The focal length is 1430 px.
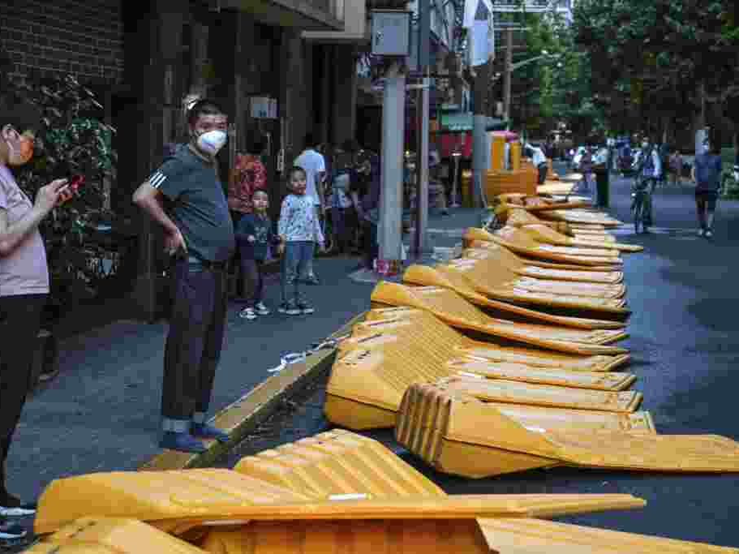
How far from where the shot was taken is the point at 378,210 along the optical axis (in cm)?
1947

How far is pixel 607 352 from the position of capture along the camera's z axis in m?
11.9

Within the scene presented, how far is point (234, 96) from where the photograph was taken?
18189mm

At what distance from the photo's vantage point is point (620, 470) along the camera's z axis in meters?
7.63

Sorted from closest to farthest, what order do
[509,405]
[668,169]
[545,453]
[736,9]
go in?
[545,453], [509,405], [736,9], [668,169]

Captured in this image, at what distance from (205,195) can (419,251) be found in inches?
567

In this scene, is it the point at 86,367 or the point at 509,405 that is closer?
the point at 509,405

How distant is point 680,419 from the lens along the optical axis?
933 centimetres

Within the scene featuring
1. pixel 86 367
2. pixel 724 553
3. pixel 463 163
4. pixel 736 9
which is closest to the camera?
pixel 724 553

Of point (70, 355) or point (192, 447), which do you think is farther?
point (70, 355)

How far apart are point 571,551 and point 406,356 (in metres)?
4.29

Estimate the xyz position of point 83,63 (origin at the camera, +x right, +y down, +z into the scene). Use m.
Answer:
(-2.59, -1.93, 12.92)

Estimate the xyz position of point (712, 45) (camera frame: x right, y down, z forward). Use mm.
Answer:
(13321, -8975, 55395)

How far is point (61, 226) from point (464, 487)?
408cm

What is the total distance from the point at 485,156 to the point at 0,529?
125ft

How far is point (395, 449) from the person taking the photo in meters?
8.34

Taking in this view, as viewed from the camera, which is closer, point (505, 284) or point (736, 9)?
point (505, 284)

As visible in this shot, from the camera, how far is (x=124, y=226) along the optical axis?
43.3 ft

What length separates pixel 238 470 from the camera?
5879mm

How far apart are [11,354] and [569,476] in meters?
3.06

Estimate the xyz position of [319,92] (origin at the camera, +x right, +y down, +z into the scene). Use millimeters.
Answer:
(-928, -3399, 26345)

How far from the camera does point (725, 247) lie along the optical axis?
2589cm

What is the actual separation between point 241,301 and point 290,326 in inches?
86.1
